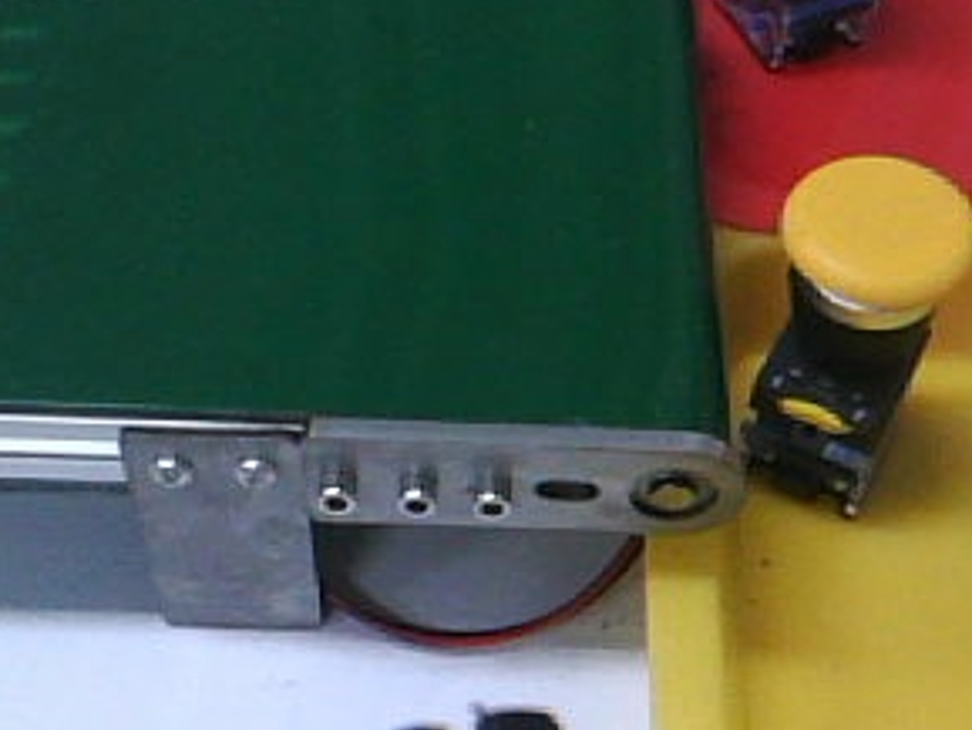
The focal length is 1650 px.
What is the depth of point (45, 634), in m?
0.350
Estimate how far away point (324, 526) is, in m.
0.343
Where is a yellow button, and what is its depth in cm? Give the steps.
Position in the image: (882, 233)
Endpoints: (795, 190), (964, 274)
Size in pixels = sqrt((964 - 795)^2 + (274 - 190)^2) = 189 px
Actual size: about 3.6 cm
Distance = focal length * actual size / size in pixels = 1650 * 3.6 / 189 = 31.4 cm
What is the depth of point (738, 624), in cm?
35.3
